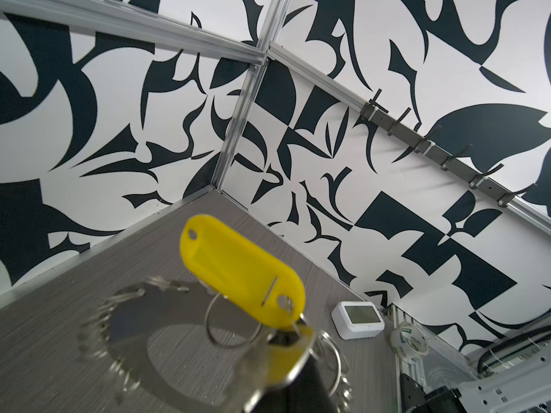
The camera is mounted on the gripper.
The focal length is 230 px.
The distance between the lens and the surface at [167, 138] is 536mm.
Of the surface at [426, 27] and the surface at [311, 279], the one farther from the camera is the surface at [311, 279].
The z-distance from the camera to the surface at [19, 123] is 297mm.
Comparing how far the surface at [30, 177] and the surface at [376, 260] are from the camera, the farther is the surface at [376, 260].
